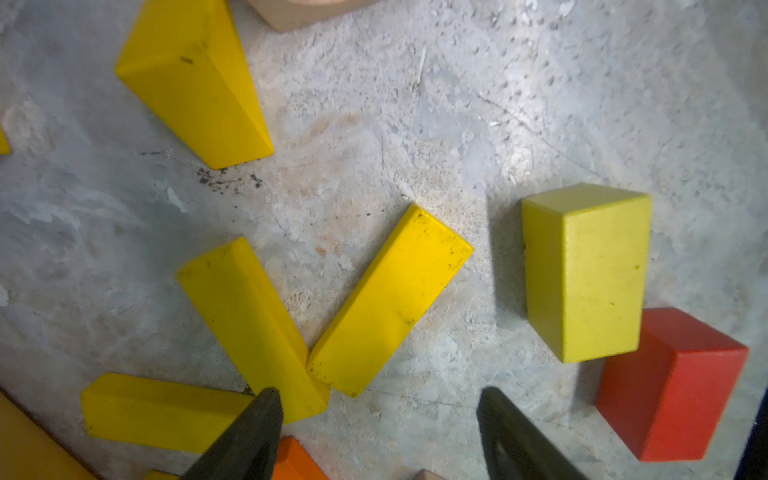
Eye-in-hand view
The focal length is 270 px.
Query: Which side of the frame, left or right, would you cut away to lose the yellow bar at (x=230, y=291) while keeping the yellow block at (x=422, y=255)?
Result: left
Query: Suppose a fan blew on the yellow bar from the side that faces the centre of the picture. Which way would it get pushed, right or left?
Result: left
